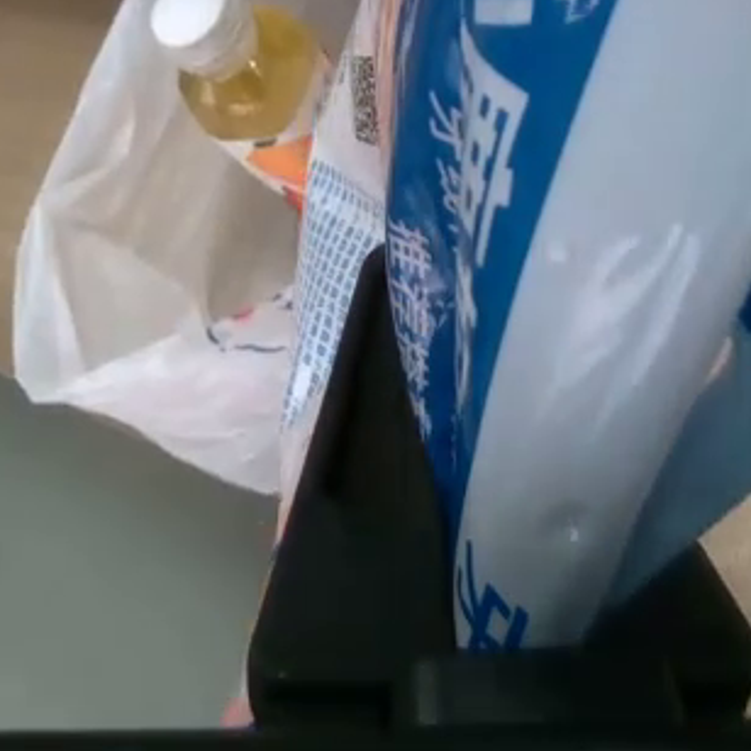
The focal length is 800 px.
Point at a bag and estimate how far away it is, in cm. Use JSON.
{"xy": [157, 252], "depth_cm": 44.2}
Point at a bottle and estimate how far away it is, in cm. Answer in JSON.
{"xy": [247, 57], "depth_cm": 32.9}
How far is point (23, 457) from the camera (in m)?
1.431
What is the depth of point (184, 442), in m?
0.390
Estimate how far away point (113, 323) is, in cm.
41.6
